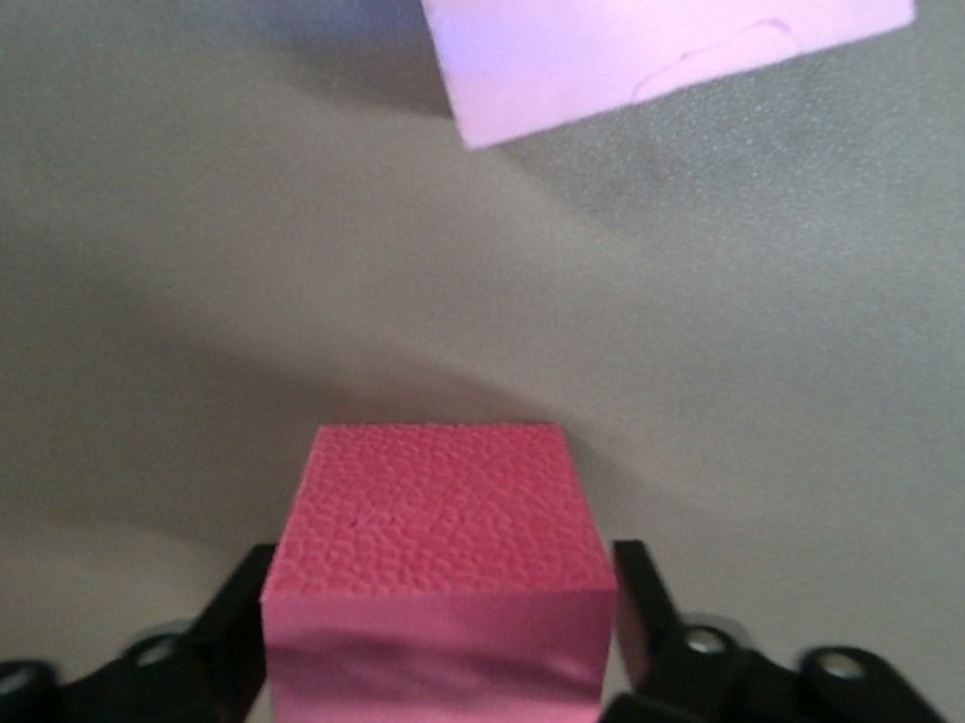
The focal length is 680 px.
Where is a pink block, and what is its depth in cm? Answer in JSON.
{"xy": [439, 596], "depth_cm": 10.9}
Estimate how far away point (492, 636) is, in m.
0.112
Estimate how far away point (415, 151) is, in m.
0.144
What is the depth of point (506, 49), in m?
0.085
